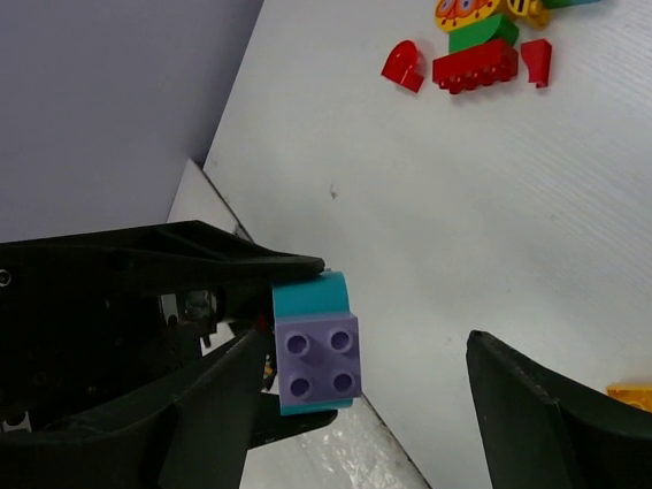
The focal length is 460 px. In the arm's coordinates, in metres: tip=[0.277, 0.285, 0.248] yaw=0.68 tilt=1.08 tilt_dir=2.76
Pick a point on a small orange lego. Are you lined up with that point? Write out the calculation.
Small orange lego: at (647, 397)
Spot straight below the gripper: (592, 307)
Gap right in the image ≈ 0.037 m
Gap up in the image ≈ -0.056 m
Image right, in the arm's axes = (cos(yaw), sin(yaw)) = (cos(0.68), sin(0.68)) = (0.778, 0.629)
Image up, in the arm's axes = (-sin(yaw), cos(yaw)) = (-0.629, 0.778)
Move = gap right * image right + gap up * image up = 0.037 * (0.778, 0.629) + (-0.056) * (-0.629, 0.778) = (0.064, -0.020) m
Goal = tip + move = (0.277, 0.285) + (0.064, -0.020) = (0.341, 0.265) m
Length of the move = sqrt(0.064^2 + (-0.020)^2) = 0.067 m
Lined up (within 0.02 m)? 0.067 >= 0.02, so no
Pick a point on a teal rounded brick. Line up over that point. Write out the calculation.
Teal rounded brick: at (320, 296)
Spot straight below the gripper: (592, 307)
Gap right in the image ≈ -0.043 m
Gap up in the image ≈ 0.013 m
Image right, in the arm's axes = (cos(yaw), sin(yaw)) = (cos(0.68), sin(0.68)) = (0.778, 0.629)
Image up, in the arm's axes = (-sin(yaw), cos(yaw)) = (-0.629, 0.778)
Move = gap right * image right + gap up * image up = -0.043 * (0.778, 0.629) + 0.013 * (-0.629, 0.778) = (-0.042, -0.017) m
Goal = tip + move = (0.277, 0.285) + (-0.042, -0.017) = (0.235, 0.268) m
Length of the move = sqrt((-0.042)^2 + (-0.017)^2) = 0.045 m
Already lined up (within 0.02 m)? 0.045 >= 0.02, so no
